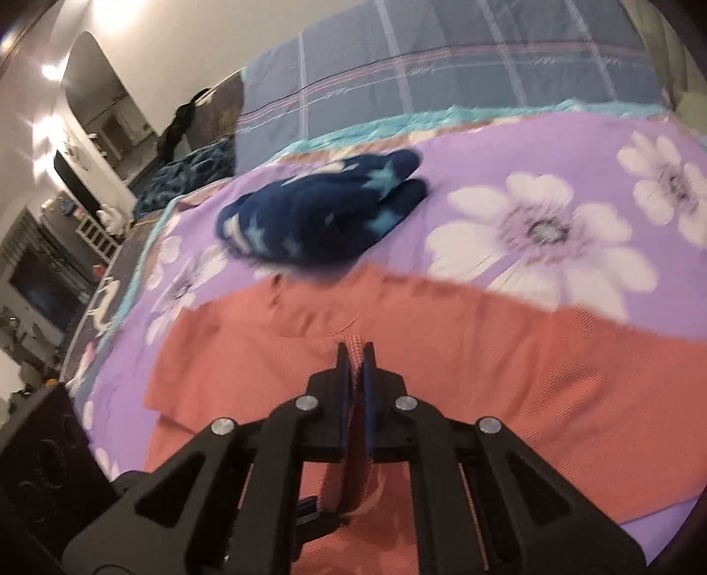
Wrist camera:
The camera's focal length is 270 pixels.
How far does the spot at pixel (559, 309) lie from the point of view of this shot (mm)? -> 142
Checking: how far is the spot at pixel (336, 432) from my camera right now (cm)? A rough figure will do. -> 7
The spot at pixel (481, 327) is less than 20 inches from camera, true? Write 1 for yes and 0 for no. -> 1
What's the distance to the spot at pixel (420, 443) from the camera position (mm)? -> 62
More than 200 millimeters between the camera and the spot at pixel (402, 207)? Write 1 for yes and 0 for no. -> 1
